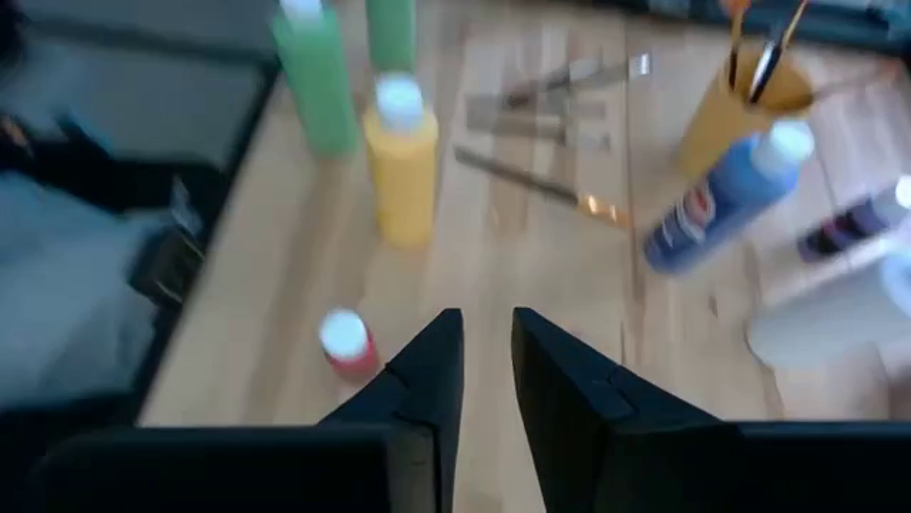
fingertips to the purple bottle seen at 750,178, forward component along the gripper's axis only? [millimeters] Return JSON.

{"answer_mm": 205}

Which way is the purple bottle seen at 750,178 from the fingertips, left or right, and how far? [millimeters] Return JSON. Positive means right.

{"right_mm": 184}

